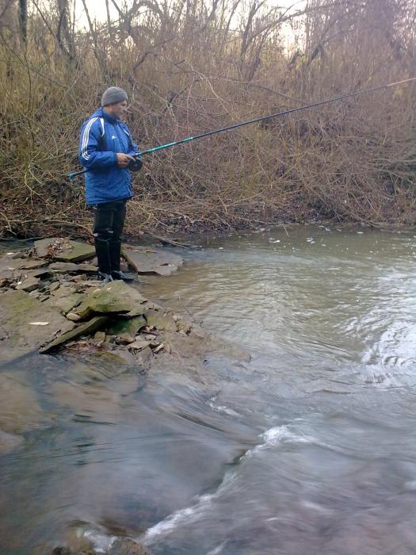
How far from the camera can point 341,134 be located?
1340 cm

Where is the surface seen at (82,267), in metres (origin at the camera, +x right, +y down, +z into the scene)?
(-1.57, -0.12, 6.98)

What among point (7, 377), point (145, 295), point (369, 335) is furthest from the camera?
point (145, 295)

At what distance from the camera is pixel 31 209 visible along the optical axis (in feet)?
30.3

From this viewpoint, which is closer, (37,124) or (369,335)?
(369,335)

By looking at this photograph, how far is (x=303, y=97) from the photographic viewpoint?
1355cm

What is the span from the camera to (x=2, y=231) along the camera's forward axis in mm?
9141

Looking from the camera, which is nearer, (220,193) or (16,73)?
(16,73)

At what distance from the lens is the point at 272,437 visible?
363 cm

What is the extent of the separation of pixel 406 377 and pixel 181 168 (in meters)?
7.49

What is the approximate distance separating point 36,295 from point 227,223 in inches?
228

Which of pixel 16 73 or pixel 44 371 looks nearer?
pixel 44 371

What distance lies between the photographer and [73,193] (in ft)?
31.7

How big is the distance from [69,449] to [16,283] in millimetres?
3378

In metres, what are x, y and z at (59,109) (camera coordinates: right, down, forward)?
(-2.62, -2.98, 9.85)

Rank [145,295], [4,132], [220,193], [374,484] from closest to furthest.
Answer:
[374,484]
[145,295]
[4,132]
[220,193]

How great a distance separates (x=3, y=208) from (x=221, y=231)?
161 inches

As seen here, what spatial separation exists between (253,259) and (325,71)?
24.4 ft

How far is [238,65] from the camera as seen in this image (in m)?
12.8

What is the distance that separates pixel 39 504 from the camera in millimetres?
2844

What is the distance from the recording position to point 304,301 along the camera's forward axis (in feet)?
20.9

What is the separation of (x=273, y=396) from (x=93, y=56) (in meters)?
9.09

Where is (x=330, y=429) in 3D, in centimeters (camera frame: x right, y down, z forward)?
(83, 102, 375)
